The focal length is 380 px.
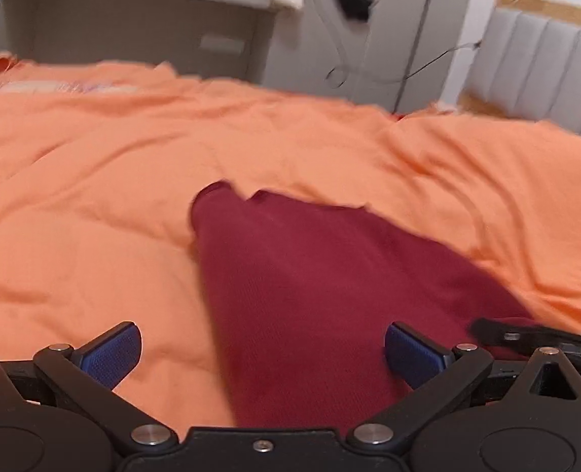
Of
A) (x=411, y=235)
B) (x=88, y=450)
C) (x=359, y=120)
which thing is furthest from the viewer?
(x=359, y=120)

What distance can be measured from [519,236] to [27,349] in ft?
1.722

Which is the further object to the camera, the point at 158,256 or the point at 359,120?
the point at 359,120

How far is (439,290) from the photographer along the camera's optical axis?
0.912ft

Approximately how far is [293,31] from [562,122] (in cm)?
120.5

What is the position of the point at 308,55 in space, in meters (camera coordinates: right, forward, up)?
(0.093, 1.650, 0.847)

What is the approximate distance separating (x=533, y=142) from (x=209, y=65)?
191.4cm

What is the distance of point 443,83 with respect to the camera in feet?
6.110

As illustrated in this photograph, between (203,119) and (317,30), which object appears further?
(317,30)

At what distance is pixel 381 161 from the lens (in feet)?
1.709

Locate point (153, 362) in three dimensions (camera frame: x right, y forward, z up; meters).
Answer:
(-0.072, 0.185, -0.067)

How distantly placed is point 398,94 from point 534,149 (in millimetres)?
1465

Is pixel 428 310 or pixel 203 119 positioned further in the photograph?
pixel 203 119

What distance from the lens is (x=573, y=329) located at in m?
0.291

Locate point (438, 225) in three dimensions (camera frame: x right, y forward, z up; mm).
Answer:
(167, 407, 12)

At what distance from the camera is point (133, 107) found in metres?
0.500

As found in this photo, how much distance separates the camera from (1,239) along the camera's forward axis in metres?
0.222

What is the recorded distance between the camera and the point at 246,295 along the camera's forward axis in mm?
206

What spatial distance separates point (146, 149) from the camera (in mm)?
387

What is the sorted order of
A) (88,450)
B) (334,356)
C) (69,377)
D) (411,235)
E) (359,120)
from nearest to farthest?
(88,450) → (69,377) → (334,356) → (411,235) → (359,120)

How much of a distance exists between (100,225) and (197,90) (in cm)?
85.8

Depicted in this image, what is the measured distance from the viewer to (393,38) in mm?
1694

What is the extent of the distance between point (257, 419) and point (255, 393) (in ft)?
0.044
